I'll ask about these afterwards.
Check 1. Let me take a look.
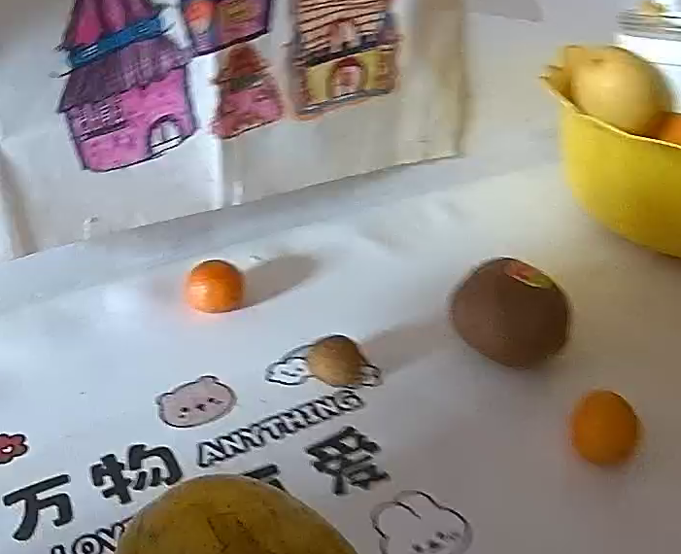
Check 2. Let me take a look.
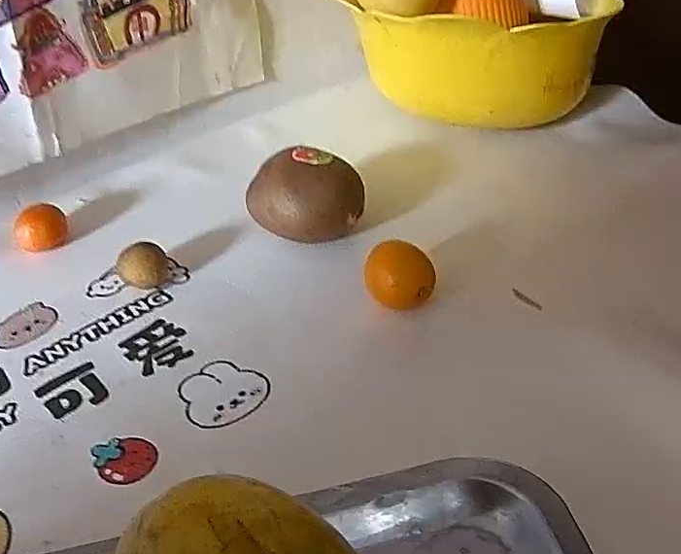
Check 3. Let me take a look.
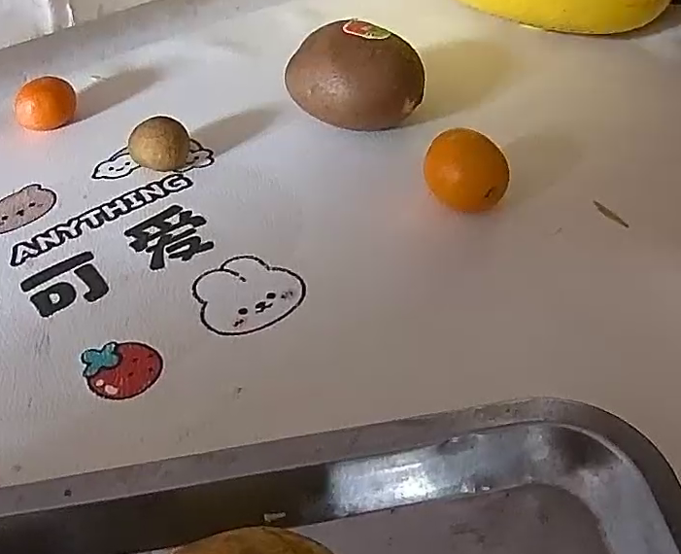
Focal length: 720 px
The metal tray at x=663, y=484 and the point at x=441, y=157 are 158 mm apart.
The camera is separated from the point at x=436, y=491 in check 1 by 313 mm.
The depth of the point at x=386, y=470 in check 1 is 323 mm.
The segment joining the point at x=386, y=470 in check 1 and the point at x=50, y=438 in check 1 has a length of 167 mm.
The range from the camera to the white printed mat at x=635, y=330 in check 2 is 336 mm.
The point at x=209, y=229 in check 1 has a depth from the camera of 468 mm.
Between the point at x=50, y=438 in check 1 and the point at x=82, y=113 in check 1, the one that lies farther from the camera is the point at x=82, y=113 in check 1.
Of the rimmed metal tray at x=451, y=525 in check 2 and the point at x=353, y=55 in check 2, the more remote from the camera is the point at x=353, y=55 in check 2.
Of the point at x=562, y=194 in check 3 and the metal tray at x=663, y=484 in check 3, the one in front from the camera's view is the metal tray at x=663, y=484 in check 3.
